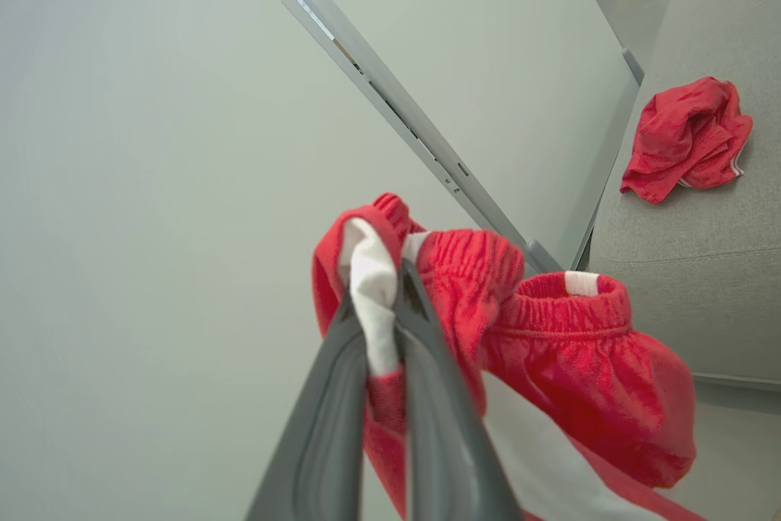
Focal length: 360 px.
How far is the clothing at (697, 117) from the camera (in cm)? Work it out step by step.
Real size ≈ 13.0 cm
Endpoints: (680, 185), (708, 77)
Size in pixels = √((708 − 680)² + (185 − 77)²) = 112 px
Depth = focal length × real size / size in pixels = 360 × 13.0 / 112 = 41.8 cm
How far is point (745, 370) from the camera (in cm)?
43.0
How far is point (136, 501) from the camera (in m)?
0.386
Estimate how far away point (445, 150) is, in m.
0.703
